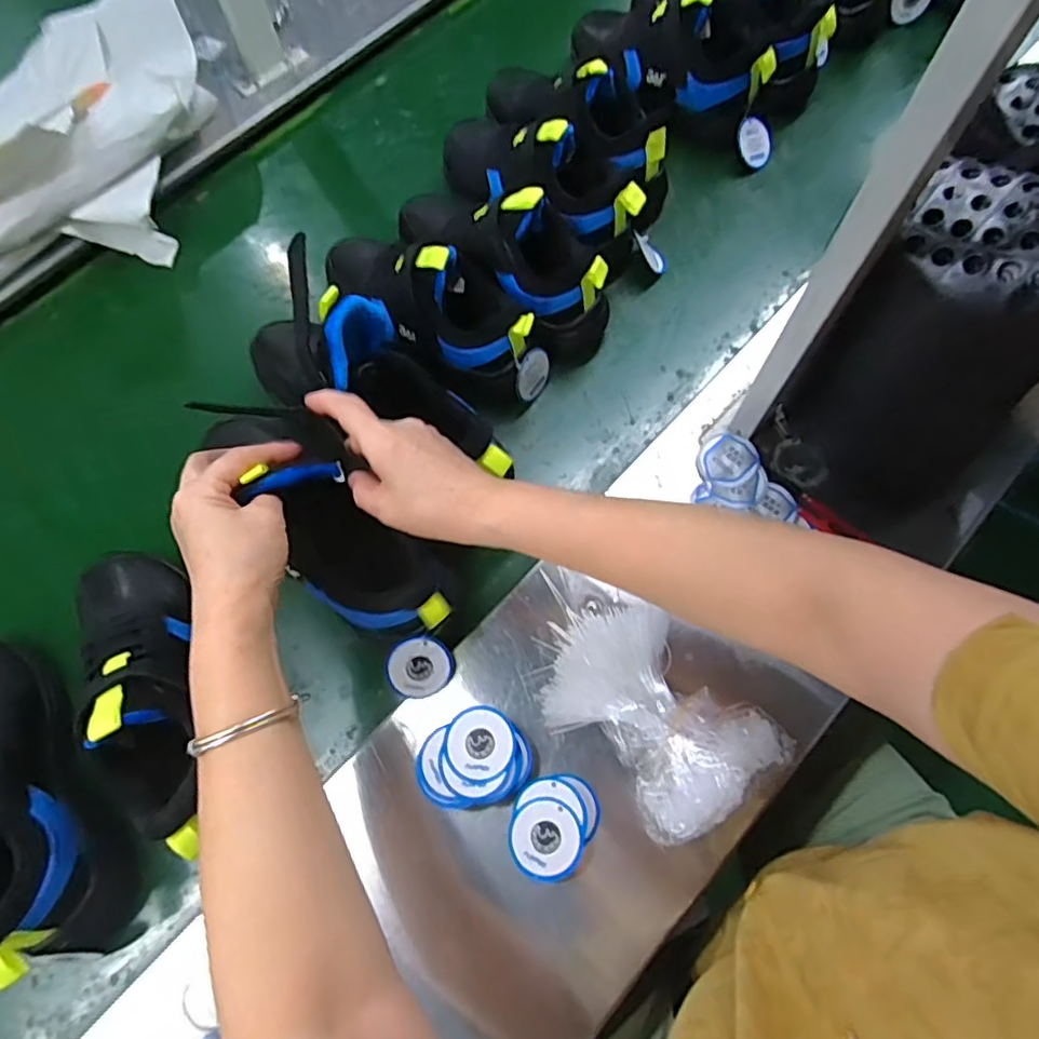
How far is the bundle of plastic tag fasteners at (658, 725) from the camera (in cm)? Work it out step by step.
Edge pixels: (540, 568), (754, 782)
Physical size parallel to the image plane ≈ 21.4 cm
Size in pixels = √((754 - 540)² + (782 - 568)²) = 303 px
Focal length ≈ 620 px
Distance from the camera = focal length × physical size / size in pixels = 620 × 21.4 / 303 = 43.8 cm
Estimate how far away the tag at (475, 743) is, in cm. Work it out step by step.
Edge pixels: (479, 705), (479, 781)
Physical size parallel to the image plane ≈ 5.2 cm
Size in pixels = 781 - 705 = 76 px
Distance from the camera = focal length × physical size / size in pixels = 620 × 5.2 / 76 = 42.4 cm
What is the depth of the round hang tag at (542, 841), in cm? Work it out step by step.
Edge pixels: (546, 799), (546, 883)
Physical size parallel to the image plane ≈ 5.6 cm
Size in pixels = 883 - 799 = 84 px
Distance from the camera = focal length × physical size / size in pixels = 620 × 5.6 / 84 = 41.3 cm
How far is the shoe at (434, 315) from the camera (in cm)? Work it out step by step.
Edge pixels: (328, 251), (549, 377)
Physical size parallel to the image plane ≈ 22.9 cm
Size in pixels = √((549 - 328)² + (377 - 251)²) = 254 px
Distance from the camera = focal length × physical size / size in pixels = 620 × 22.9 / 254 = 55.9 cm
